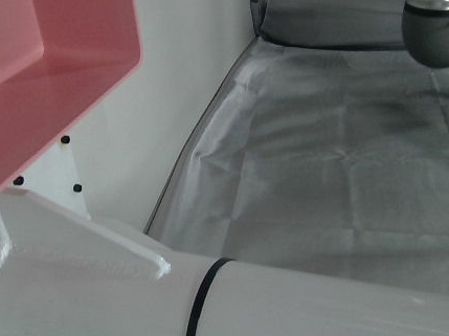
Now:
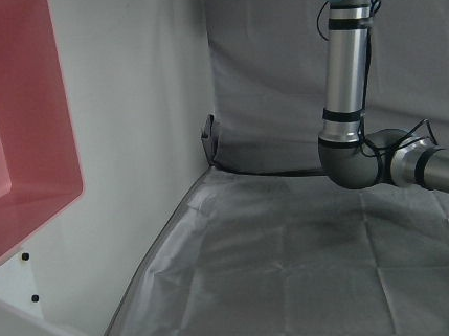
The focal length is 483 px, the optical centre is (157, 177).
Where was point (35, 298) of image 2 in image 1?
[77, 188]
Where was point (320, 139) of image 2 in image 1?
[408, 5]
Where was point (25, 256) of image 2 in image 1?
[65, 139]
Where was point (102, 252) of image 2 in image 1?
[146, 134]
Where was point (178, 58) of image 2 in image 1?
out of view
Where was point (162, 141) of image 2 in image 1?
[212, 2]
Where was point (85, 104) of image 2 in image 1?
out of view
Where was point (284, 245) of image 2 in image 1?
[346, 129]
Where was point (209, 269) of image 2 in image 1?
[261, 154]
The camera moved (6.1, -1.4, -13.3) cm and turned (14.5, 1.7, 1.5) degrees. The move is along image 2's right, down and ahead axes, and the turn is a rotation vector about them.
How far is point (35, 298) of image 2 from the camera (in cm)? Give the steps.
Same point in image 1: (77, 188)
Lens distortion: small
With the camera's turn undone = (77, 188) rotated by (-14.5, -1.7, -1.5) degrees = (61, 317)
Parallax in x = 61 - 35 = 26 px
Pixels from centre = 61 - 157 = -96 px
Depth = (focal length * move right - pixels from centre * move ahead) / parallax = (483 * 6.1 - (-96) * (-13.3)) / 26 = (2946.3 - 1276.8) / 26 = 1669.5 / 26 = 64.2 cm
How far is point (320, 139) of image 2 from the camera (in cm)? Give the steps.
Same point in image 1: (408, 5)
Lens distortion: small
With the camera's turn undone = (408, 5) rotated by (-14.5, -1.7, -1.5) degrees = (374, 130)
Parallax in x = 374 - 320 = 54 px
Pixels from centre = 374 - 157 = 217 px
Depth = (focal length * move right - pixels from centre * move ahead) / parallax = (483 * 6.1 - 217 * (-13.3)) / 54 = (2946.3 - (-2886.1)) / 54 = 5832.4 / 54 = 108.0 cm
